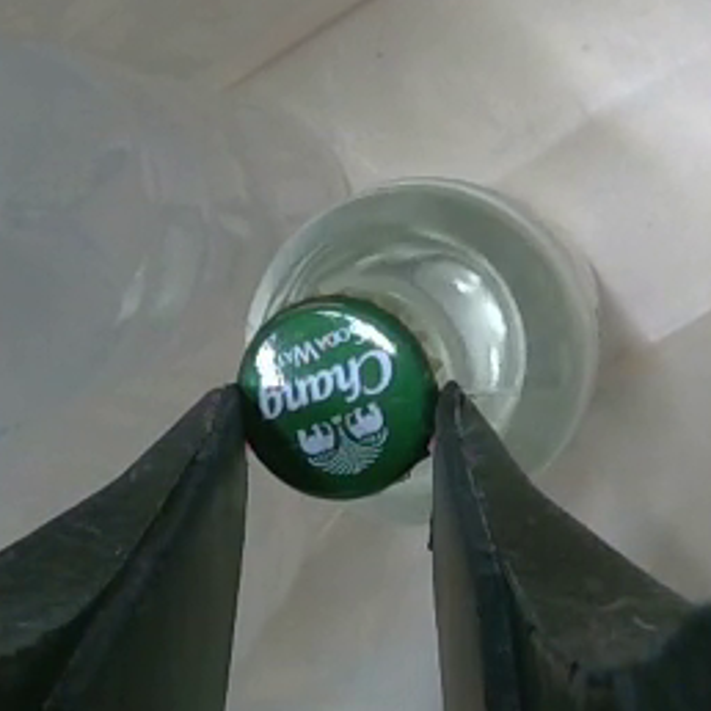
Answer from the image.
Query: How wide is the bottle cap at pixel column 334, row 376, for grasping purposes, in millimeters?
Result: around 25 millimeters
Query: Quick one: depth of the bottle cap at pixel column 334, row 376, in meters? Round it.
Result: around 0.14 meters
